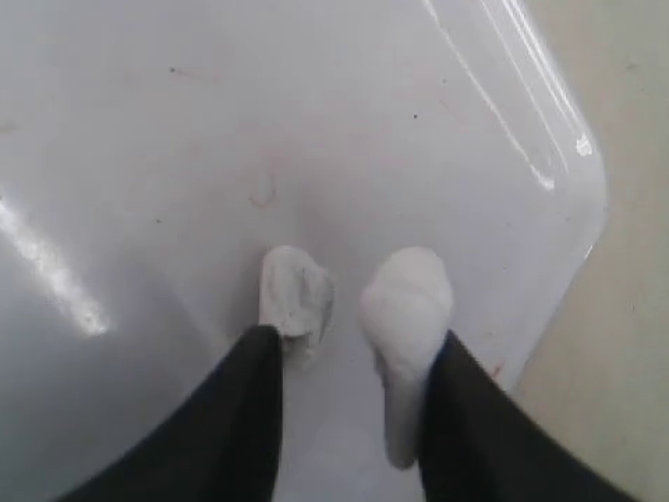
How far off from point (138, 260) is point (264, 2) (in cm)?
8.2

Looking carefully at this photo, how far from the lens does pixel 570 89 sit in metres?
0.298

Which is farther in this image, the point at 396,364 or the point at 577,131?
the point at 577,131

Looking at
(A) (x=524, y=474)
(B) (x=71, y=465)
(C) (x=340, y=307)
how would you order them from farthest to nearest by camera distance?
1. (C) (x=340, y=307)
2. (B) (x=71, y=465)
3. (A) (x=524, y=474)

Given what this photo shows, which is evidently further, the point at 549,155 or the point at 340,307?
the point at 549,155

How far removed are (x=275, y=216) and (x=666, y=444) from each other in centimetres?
21.0

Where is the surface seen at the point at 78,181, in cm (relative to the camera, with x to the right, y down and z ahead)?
(-5.2, -1.4, 14.2)

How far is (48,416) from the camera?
131mm

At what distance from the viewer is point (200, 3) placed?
17.0 centimetres

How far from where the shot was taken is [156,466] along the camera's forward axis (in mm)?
77

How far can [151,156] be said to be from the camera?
153 millimetres

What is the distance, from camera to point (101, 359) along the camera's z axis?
5.46 inches

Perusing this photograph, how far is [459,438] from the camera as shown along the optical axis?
0.292ft

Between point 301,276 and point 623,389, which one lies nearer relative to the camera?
point 301,276

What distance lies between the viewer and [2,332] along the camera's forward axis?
5.03 inches

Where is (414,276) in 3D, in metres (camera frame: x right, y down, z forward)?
(0.013, 0.004, 0.109)

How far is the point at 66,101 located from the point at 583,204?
0.676 ft

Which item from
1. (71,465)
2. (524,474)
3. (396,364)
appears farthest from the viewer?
(71,465)

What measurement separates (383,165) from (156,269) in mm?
82

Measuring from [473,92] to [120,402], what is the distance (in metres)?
0.164

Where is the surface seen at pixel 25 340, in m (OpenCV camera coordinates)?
(-0.057, 0.016, 0.130)

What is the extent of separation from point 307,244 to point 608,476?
0.155m

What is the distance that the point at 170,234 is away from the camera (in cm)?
15.3
